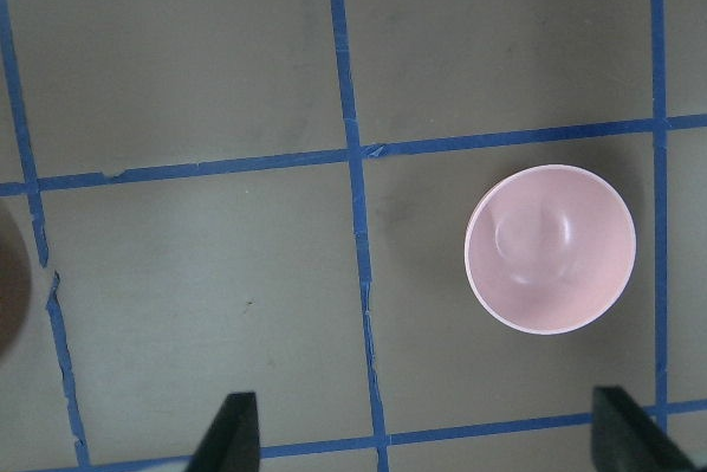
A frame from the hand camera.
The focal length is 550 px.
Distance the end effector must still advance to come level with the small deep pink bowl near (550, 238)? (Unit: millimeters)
273 mm
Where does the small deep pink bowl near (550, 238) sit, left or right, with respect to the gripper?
right
